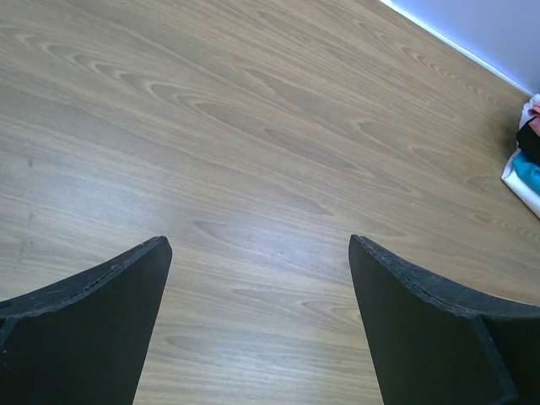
* **foreground pick, pixel [6, 138] vs pixel [256, 101]:** Pixel [6, 138]
* **pixel [451, 266] vs pixel [295, 139] farther:** Pixel [451, 266]
* **depth reading for pixel [123, 244]:** 14.5 in
* **distance pixel [123, 244] to pixel [127, 31]:** 10.1 in
* **pixel [130, 196] distance from pixel [451, 266]:** 19.8 in
